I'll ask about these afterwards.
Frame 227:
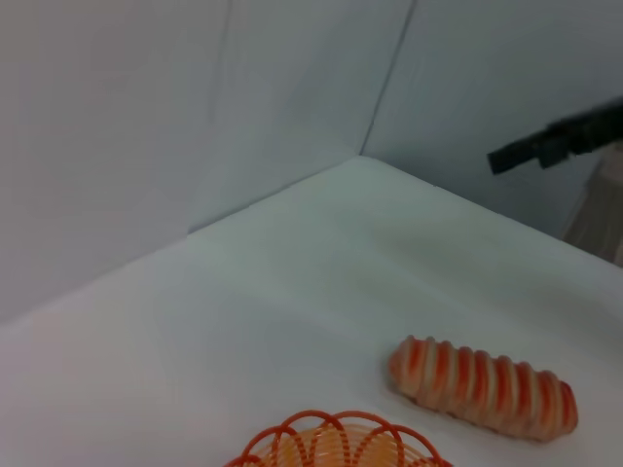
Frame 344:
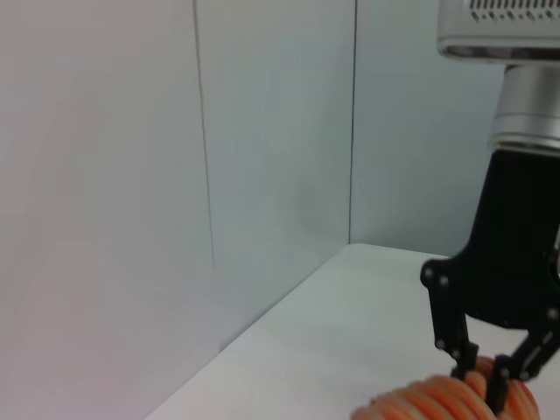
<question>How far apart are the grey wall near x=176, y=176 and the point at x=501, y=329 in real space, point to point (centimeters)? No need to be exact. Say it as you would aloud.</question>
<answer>forty-five centimetres</answer>
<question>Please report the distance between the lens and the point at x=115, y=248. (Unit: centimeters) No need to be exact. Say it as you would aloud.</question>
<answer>forty-seven centimetres</answer>
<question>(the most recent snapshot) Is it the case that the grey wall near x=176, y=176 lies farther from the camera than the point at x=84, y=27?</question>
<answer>yes</answer>
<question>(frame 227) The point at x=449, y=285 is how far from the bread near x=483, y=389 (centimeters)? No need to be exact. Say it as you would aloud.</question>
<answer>twenty-two centimetres</answer>
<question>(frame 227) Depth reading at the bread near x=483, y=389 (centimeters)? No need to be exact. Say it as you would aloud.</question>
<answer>forty-five centimetres</answer>
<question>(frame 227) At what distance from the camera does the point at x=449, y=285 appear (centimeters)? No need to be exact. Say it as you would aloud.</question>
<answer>sixty-six centimetres</answer>
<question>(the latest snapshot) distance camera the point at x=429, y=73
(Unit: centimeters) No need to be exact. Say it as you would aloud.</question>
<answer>eighty-five centimetres</answer>
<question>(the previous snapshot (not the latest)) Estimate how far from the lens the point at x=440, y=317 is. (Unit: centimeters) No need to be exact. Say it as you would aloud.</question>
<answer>fifty-nine centimetres</answer>
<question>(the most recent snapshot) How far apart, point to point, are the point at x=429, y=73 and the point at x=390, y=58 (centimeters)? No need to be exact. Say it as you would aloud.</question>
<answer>seven centimetres</answer>
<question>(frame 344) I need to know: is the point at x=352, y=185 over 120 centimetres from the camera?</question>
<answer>no</answer>
